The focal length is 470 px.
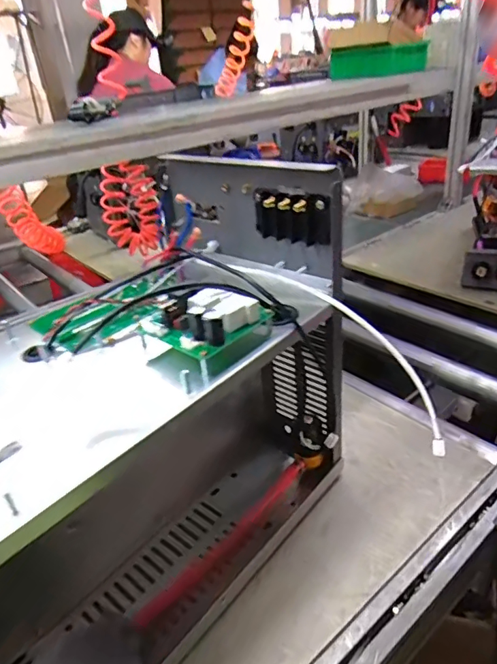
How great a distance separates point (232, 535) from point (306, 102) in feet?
3.04

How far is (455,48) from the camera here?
129.1 cm

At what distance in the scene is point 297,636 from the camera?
451mm

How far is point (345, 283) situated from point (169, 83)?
1.35m

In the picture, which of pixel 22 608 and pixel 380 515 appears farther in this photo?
pixel 380 515

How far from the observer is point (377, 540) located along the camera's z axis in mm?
531

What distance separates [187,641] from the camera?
1.402 feet

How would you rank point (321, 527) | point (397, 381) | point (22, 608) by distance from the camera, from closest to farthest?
point (22, 608) → point (321, 527) → point (397, 381)

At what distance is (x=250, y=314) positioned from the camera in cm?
41.0

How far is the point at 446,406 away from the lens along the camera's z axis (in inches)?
41.66

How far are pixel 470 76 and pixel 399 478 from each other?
1.34 m

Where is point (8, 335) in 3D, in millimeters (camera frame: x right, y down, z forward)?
(-237, 4, 470)

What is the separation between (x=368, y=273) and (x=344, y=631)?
2.820ft

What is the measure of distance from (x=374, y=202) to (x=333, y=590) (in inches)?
48.58

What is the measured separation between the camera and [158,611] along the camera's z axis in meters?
0.47

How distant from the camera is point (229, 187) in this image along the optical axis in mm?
532

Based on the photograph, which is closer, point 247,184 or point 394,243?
point 247,184

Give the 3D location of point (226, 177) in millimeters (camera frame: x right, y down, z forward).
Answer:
(-25, -172, 530)

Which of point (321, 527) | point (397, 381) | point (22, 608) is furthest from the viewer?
point (397, 381)

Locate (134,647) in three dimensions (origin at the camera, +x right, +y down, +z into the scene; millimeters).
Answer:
(-98, 271, 407)

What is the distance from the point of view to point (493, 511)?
21.22 inches

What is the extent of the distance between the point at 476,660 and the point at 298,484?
1.844 ft

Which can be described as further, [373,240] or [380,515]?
[373,240]
